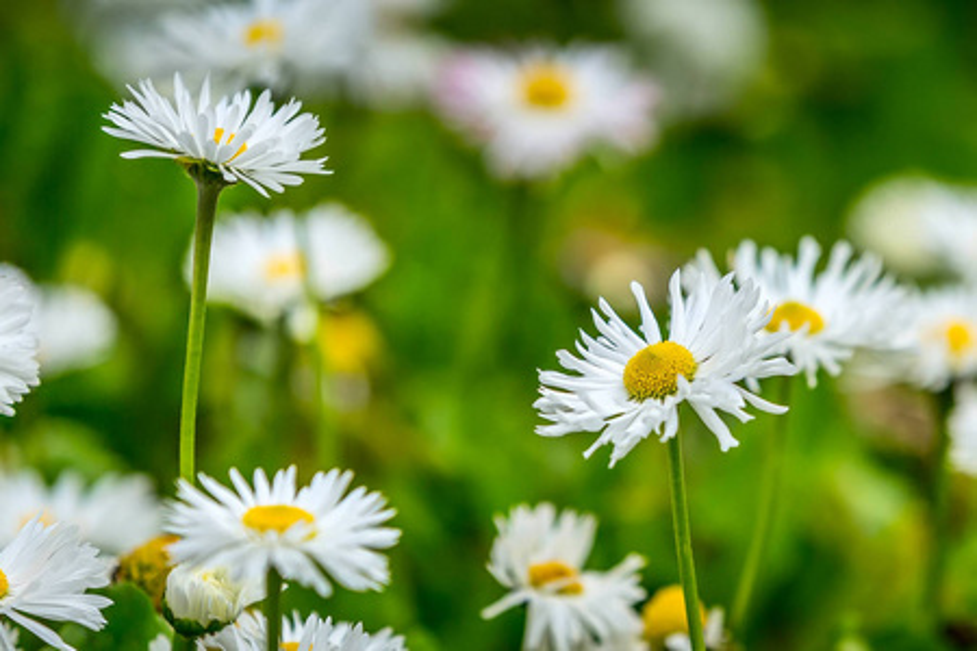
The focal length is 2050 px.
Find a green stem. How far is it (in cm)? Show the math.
Location: (196, 322)
Endpoints: (185, 478), (207, 179)
Apparent size = √((207 - 185)² + (478 - 179)²) = 300 px
Real size ≈ 3.2 cm
Depth = focal length · real size / apparent size = 2050 · 3.2 / 300 = 21.9 cm
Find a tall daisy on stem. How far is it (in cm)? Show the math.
Location: (213, 166)
Endpoints: (187, 478), (209, 83)
Apparent size = √((209 - 187)² + (478 - 83)²) = 396 px
Real size ≈ 4.1 cm
Depth = focal length · real size / apparent size = 2050 · 4.1 / 396 = 21.2 cm
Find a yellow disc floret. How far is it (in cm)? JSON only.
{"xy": [658, 369], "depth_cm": 21.4}
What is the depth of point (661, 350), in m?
0.216
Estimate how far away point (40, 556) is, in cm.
21.2
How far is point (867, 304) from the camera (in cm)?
25.7
